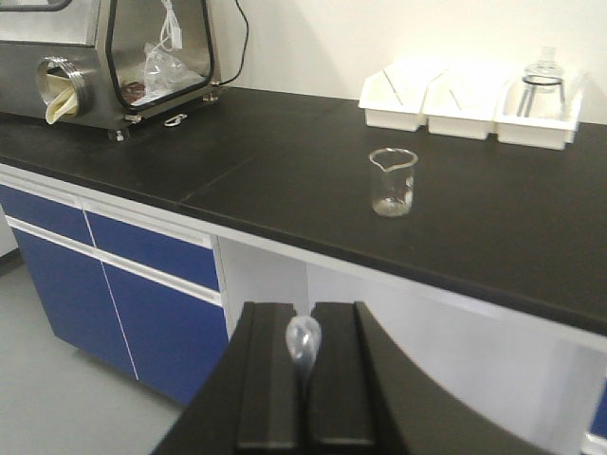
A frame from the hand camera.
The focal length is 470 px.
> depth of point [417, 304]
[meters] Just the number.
1.099
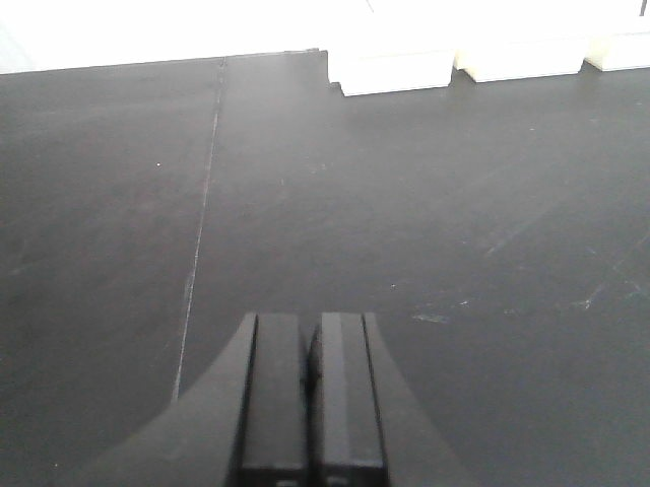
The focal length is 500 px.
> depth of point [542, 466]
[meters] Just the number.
0.223
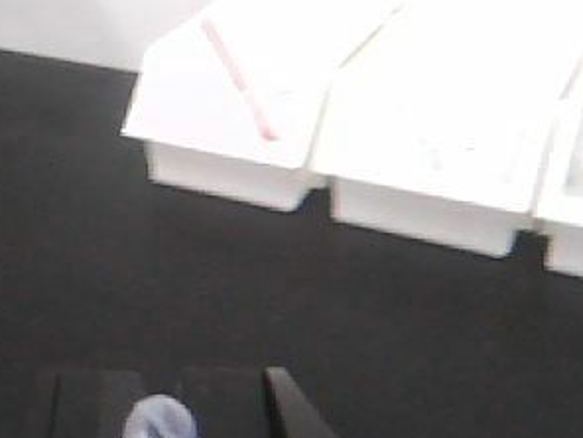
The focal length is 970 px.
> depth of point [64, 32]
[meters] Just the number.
1.021
